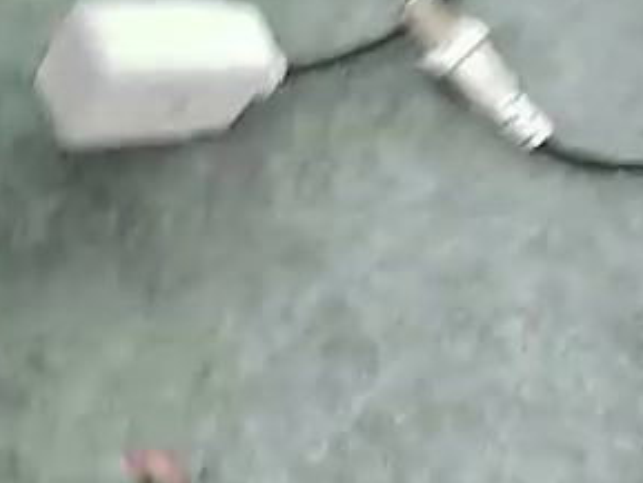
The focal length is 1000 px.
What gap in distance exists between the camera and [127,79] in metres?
0.218

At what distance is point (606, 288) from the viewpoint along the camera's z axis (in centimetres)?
27.1

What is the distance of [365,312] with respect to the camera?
0.249m

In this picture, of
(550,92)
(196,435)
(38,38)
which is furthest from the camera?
(550,92)

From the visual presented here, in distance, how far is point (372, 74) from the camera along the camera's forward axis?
275mm

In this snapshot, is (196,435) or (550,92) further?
(550,92)

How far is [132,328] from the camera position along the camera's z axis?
9.10 inches

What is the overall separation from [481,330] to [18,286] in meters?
0.114

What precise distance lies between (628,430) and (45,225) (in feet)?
0.506

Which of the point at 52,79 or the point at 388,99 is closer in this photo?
the point at 52,79

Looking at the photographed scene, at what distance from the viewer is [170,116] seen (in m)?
0.239

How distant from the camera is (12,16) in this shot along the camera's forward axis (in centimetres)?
25.3

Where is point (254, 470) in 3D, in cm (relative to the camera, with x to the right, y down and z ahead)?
(-1.5, 5.3, 22.6)

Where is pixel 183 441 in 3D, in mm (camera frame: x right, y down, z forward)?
(-31, 46, 224)

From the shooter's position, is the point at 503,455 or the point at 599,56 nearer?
the point at 503,455

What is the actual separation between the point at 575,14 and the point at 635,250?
73mm

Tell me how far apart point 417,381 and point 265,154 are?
0.226 feet

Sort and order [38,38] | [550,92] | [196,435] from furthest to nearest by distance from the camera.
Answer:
[550,92] → [38,38] → [196,435]

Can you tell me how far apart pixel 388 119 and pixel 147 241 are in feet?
0.244

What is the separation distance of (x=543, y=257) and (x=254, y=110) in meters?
0.085

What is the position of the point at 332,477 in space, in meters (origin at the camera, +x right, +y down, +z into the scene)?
(0.003, 0.055, 0.231)

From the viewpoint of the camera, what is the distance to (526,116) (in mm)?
280

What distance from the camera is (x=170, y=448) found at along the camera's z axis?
22.3 cm
